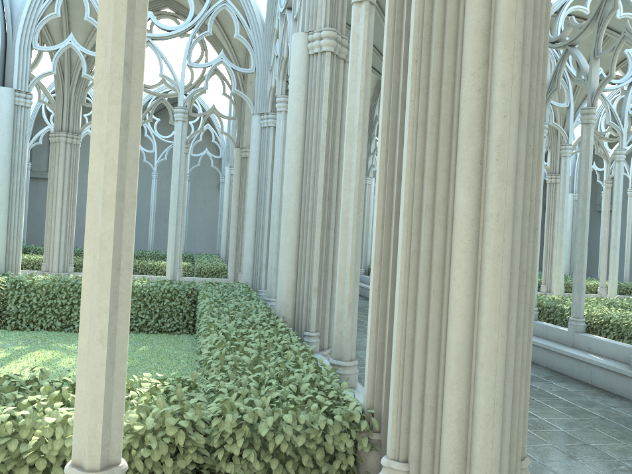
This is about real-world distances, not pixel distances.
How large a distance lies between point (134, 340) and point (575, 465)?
6399 mm

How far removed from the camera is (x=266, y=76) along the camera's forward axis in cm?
1084

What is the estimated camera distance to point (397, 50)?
3.15 metres

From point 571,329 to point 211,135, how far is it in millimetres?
21658

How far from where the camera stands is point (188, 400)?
11.3 ft

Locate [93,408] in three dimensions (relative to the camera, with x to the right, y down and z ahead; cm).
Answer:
(-92, 71, 243)

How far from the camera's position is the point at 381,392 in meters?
3.15

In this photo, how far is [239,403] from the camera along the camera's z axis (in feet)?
9.93

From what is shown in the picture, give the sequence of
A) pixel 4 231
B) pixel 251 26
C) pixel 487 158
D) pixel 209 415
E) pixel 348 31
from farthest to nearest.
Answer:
1. pixel 348 31
2. pixel 251 26
3. pixel 4 231
4. pixel 209 415
5. pixel 487 158

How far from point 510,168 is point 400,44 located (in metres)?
1.03

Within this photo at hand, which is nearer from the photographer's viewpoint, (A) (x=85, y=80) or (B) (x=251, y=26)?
(B) (x=251, y=26)

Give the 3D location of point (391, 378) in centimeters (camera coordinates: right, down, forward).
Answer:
(36, 67, 280)

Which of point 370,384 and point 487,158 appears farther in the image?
point 370,384

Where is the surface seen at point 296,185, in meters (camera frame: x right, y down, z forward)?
(-0.21, -0.56, 6.45)

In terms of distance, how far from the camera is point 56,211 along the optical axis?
47.3 feet

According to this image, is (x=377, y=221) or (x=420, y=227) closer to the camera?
(x=420, y=227)

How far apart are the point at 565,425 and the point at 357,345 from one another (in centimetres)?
436

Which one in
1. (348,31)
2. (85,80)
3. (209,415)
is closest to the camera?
(209,415)

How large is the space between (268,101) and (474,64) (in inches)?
332

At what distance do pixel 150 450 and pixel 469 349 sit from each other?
159 cm

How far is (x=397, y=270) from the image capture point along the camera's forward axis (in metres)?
2.80

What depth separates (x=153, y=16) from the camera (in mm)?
10598

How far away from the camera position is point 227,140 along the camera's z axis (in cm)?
2315
